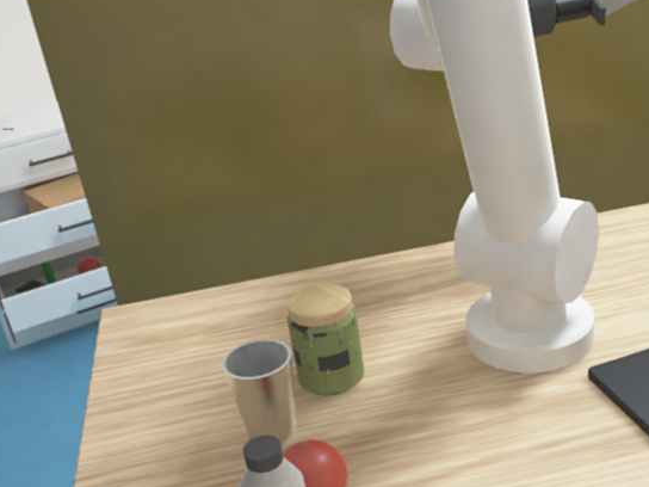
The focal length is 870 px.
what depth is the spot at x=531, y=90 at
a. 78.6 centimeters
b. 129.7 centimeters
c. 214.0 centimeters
a
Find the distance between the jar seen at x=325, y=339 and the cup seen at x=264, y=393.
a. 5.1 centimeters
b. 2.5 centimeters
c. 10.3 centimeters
c
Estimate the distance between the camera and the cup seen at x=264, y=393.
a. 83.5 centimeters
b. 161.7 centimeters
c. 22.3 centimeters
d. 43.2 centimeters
a
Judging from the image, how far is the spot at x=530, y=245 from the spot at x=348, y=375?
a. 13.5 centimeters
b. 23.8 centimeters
b
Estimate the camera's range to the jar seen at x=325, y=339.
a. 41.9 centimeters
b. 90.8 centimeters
b
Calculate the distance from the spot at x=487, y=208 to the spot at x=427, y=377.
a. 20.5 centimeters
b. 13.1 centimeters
a
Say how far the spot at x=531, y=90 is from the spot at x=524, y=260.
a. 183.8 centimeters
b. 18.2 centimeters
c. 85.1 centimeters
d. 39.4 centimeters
b
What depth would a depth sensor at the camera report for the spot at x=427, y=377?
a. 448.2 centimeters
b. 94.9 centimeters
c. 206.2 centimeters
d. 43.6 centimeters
b
